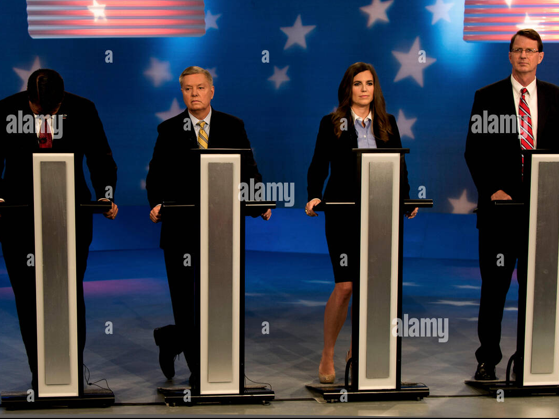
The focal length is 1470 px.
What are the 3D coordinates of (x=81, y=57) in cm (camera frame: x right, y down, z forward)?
(-199, -153, 1471)

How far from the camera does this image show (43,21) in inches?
562

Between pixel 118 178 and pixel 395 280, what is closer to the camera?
pixel 395 280

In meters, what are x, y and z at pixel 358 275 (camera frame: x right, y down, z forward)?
(0.35, 0.29, 6.51)

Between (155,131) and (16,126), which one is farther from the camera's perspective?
(155,131)

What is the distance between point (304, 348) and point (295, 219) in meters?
6.73

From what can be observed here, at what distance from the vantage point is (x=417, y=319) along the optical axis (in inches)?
392

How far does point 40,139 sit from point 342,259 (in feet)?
5.16

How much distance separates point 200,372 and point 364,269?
86 cm

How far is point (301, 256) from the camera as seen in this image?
49.3ft

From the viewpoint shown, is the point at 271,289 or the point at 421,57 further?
the point at 421,57

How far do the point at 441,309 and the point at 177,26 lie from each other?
516cm

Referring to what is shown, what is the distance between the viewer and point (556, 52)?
45.9ft

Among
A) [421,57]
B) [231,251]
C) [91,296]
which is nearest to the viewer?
[231,251]

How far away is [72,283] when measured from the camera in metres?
6.34

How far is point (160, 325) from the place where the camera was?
31.9ft

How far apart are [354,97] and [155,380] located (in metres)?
1.75

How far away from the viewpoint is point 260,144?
587 inches

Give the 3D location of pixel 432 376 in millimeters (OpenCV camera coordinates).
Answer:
(783, 855, 7503)

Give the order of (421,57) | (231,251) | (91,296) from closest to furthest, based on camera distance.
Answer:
(231,251), (91,296), (421,57)

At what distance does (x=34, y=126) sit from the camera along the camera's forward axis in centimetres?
694

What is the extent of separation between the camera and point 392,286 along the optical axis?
6.58 m

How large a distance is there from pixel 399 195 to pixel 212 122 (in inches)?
46.2
